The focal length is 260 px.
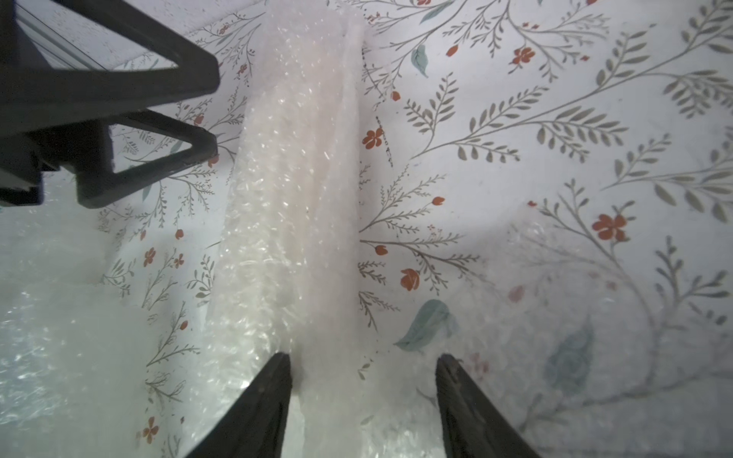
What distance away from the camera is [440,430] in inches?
4.68

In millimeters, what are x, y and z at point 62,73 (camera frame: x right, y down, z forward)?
(-94, -44, 80)

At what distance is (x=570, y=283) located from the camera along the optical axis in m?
0.119

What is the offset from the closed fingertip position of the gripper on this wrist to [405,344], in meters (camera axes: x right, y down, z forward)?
(0.022, 0.009, 0.041)

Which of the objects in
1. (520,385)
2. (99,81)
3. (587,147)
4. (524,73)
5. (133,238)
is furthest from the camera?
(133,238)

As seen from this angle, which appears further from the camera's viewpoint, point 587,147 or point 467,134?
point 467,134

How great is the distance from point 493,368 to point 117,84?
185mm

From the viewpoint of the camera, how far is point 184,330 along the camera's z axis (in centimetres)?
19.9

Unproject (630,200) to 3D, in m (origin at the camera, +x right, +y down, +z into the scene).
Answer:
(0.127, -0.011, 0.121)

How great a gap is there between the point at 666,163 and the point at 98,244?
42.3cm

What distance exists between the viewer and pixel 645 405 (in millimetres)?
98

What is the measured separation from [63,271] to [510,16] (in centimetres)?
41.3

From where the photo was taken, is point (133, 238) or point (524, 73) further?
point (133, 238)

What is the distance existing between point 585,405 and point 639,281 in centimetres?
5.4

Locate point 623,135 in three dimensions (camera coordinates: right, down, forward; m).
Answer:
(0.133, -0.043, 0.131)

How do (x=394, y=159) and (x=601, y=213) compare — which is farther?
(x=394, y=159)

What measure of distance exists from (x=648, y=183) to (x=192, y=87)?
20.9 centimetres

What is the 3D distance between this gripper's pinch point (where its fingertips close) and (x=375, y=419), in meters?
0.055

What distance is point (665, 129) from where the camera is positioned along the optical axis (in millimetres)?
125

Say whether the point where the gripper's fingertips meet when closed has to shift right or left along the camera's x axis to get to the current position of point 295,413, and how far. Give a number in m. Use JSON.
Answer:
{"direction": "left", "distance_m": 0.029}

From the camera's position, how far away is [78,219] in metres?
0.244

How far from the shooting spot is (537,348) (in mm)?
116

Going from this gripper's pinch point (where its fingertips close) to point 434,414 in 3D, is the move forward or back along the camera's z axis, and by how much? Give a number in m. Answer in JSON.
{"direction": "forward", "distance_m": 0.027}

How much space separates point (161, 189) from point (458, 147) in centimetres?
30.2

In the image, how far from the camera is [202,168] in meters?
0.261

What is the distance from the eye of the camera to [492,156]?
153 millimetres

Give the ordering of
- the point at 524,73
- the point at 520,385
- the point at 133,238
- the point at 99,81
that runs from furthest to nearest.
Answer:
the point at 133,238 → the point at 524,73 → the point at 520,385 → the point at 99,81
